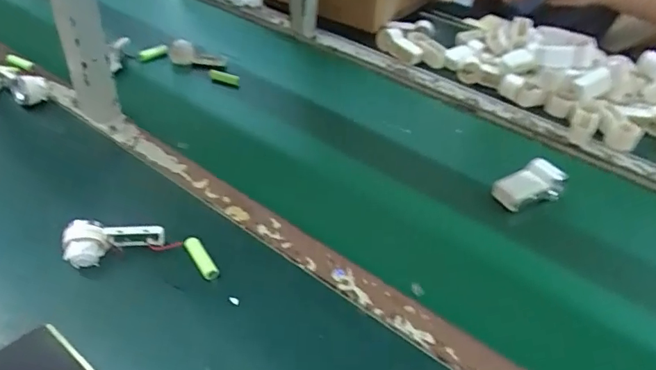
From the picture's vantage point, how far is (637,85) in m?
0.78

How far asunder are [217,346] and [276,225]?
15.8 centimetres

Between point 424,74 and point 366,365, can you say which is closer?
point 366,365

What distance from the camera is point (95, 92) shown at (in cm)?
72.0

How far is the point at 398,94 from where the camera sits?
957mm

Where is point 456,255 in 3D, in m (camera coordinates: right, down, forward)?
(0.171, 0.094, 0.656)

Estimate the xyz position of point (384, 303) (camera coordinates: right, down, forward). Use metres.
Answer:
(0.059, 0.123, 0.510)

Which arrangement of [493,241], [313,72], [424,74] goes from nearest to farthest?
[493,241]
[424,74]
[313,72]

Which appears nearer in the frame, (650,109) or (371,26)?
(650,109)

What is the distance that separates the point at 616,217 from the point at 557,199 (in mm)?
84

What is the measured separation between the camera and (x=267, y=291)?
1.649ft

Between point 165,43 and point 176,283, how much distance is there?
1.938ft

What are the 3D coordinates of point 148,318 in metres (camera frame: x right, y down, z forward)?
(-0.183, 0.136, 0.501)

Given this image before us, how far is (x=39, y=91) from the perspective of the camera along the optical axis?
0.75 m

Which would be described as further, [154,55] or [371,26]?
[371,26]

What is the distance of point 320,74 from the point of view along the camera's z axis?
1104mm

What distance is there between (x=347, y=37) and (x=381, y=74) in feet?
0.57

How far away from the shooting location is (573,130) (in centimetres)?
73.4

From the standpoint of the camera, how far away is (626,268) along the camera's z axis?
532 millimetres

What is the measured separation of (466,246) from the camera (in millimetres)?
647

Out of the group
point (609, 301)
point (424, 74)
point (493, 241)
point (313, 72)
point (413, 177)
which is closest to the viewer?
point (609, 301)

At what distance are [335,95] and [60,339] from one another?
79.8 cm

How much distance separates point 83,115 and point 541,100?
719mm
